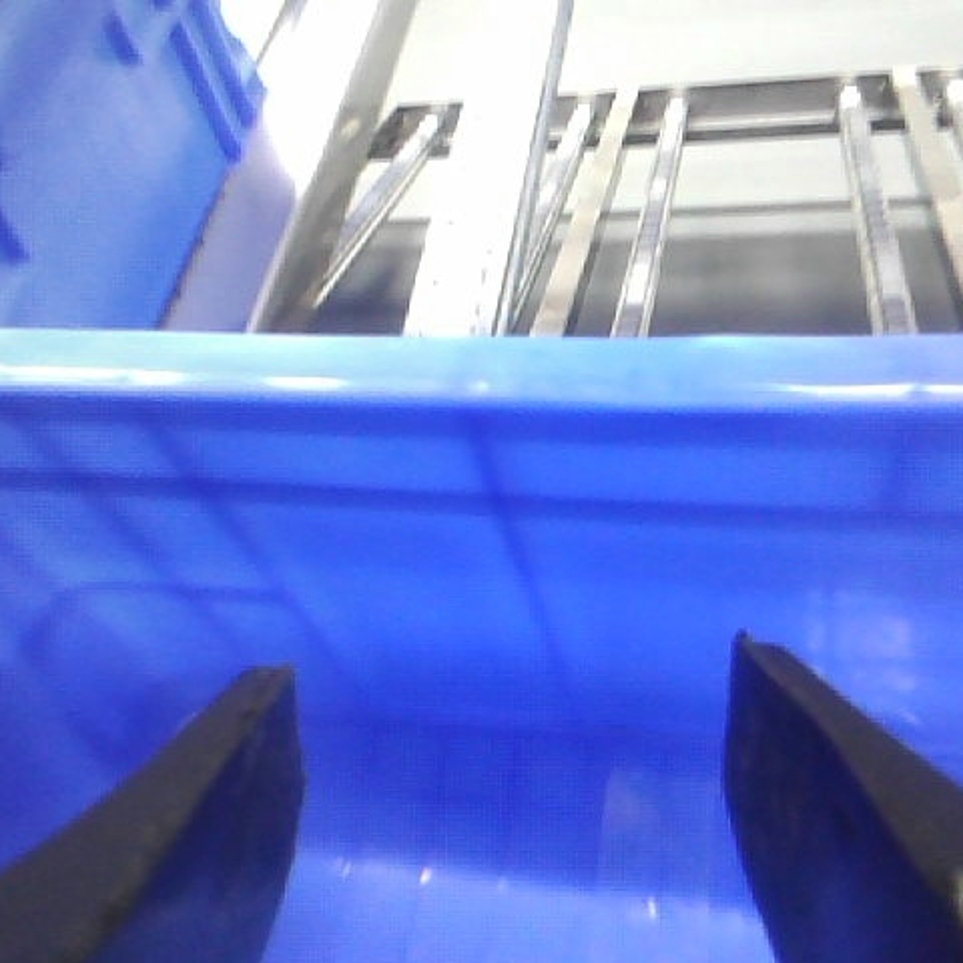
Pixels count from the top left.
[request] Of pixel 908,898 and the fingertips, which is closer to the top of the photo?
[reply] the fingertips
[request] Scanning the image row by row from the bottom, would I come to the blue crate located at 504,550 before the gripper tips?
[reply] no
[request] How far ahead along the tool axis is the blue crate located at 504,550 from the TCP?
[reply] 9.0 cm
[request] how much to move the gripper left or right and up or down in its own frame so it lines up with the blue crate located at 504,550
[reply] 0.1 cm left, then 2.0 cm down
